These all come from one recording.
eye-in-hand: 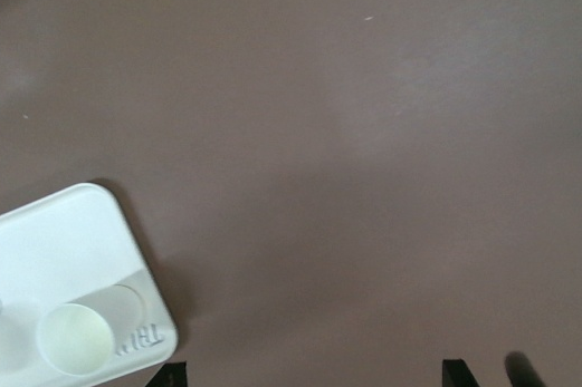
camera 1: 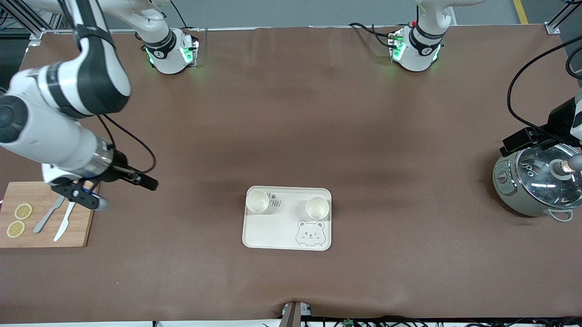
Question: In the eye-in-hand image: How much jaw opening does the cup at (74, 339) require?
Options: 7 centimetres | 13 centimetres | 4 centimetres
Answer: 7 centimetres

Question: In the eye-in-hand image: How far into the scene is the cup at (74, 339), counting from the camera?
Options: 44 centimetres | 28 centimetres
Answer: 44 centimetres

